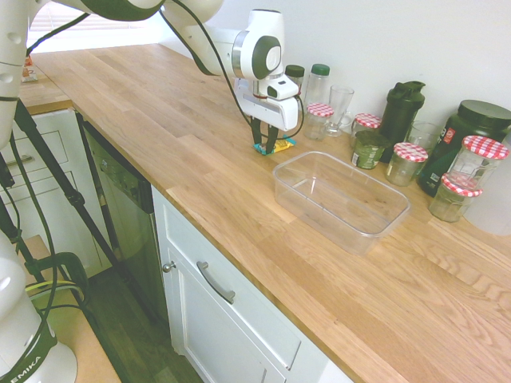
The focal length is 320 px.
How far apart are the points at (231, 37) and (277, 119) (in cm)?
21.6
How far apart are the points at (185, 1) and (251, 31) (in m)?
0.23
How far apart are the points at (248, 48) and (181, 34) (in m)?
0.13
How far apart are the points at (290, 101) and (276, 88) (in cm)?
4.5
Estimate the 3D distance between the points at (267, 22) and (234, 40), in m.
0.09
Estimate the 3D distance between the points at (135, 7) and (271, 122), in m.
0.53
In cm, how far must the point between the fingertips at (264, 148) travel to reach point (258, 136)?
3.8
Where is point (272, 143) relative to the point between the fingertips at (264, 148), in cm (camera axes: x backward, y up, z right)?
4.5, 0.9, 2.0
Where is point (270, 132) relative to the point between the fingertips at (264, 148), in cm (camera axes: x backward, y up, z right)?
6.6, 3.5, 1.3
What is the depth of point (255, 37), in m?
0.61
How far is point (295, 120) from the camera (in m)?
0.76
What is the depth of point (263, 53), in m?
0.62
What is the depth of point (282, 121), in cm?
76.0
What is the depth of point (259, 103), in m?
0.80
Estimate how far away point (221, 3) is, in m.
0.46
